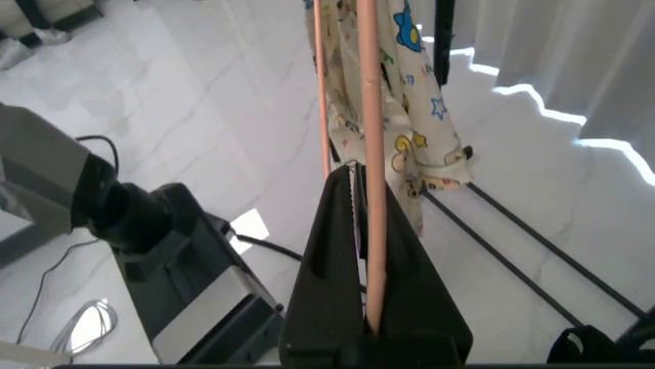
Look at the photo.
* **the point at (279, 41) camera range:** 203.1 centimeters
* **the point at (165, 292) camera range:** 44.4 centimeters
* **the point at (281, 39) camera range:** 204.3 centimeters
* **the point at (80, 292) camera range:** 128.8 centimeters
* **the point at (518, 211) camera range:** 112.8 centimeters
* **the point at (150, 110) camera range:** 187.7 centimeters
